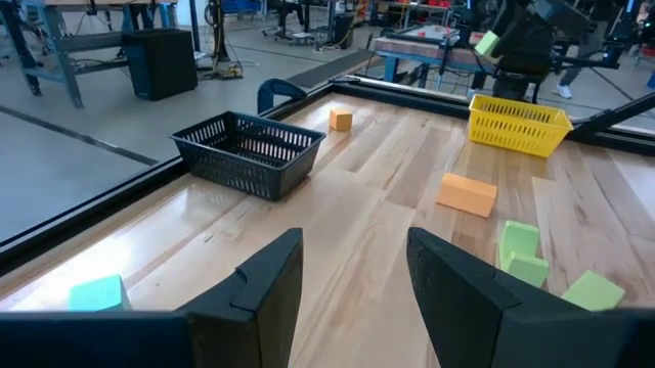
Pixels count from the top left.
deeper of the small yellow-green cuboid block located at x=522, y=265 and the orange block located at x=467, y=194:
the orange block
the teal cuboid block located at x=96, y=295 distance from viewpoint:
21.6 cm
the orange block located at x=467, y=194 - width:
3.6 cm
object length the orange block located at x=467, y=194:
5.7 cm
